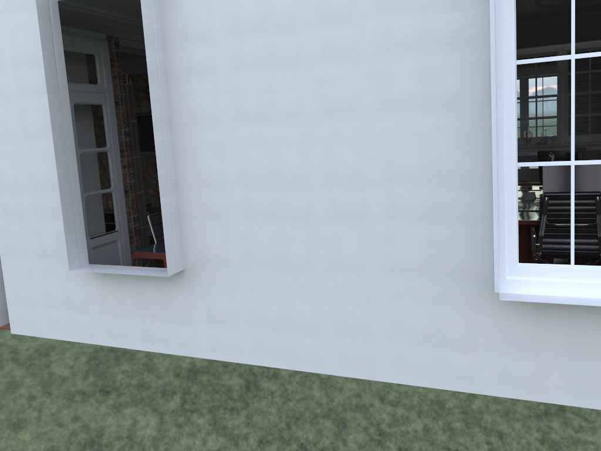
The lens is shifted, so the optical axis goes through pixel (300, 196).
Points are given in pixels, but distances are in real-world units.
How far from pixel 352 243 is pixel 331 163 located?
536 millimetres

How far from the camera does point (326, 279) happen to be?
11.5 ft

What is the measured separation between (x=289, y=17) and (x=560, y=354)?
2608mm

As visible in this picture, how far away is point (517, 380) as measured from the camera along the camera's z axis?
3.11 m

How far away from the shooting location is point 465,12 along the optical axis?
2.93 m

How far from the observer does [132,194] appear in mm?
5781

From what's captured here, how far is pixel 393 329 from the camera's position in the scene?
3.36m

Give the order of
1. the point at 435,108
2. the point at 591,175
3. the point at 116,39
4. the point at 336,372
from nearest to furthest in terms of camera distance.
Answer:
1. the point at 435,108
2. the point at 336,372
3. the point at 591,175
4. the point at 116,39

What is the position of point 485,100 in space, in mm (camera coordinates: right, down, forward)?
(1050, -544, 2956)

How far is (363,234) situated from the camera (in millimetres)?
3346

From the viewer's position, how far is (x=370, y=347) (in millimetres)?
3439

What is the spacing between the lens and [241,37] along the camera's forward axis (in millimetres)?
3476

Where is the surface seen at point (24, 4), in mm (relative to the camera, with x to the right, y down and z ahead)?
(-2205, -1531, 4158)

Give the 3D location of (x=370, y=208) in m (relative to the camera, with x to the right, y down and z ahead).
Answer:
(0.45, 0.07, 3.30)

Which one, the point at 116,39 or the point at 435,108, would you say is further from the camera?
the point at 116,39

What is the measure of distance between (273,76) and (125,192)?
293 centimetres

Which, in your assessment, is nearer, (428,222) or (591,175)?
(428,222)

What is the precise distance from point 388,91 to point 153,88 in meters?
1.63

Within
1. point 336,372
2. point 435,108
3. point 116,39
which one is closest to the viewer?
point 435,108

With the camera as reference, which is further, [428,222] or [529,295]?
[428,222]

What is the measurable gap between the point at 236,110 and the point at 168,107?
55 centimetres

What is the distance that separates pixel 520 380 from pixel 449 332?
48cm

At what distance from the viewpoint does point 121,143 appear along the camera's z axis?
5626mm
